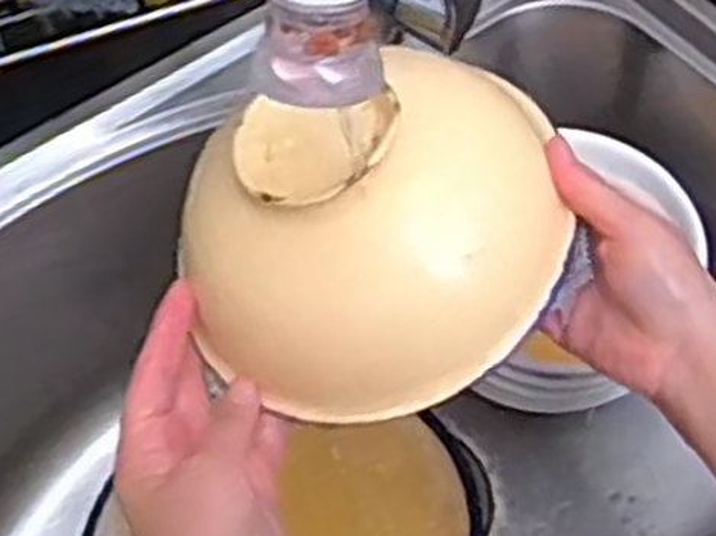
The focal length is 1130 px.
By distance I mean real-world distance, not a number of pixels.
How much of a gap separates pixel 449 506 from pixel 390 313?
0.438 ft

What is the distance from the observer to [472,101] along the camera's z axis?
519 millimetres

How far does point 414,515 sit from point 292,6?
306 millimetres

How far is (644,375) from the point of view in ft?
1.541

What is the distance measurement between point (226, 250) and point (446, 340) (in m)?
0.104

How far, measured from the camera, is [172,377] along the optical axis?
505 mm

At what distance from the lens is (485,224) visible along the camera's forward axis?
1.599 ft

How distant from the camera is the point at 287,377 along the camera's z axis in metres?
0.495

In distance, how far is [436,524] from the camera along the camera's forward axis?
564 mm

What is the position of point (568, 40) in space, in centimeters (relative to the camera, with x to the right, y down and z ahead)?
(12.3, -13.4, 66.1)

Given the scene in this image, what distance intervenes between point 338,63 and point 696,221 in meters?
0.357

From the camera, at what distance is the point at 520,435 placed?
72.2 centimetres

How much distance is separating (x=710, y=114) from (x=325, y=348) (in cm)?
30.8

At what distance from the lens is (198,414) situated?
0.508m

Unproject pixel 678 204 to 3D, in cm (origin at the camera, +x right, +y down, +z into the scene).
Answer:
(18.8, -3.8, 64.9)

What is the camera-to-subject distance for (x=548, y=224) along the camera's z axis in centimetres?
49.1

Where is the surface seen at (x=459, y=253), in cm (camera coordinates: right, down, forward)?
(4.3, -0.6, 48.4)
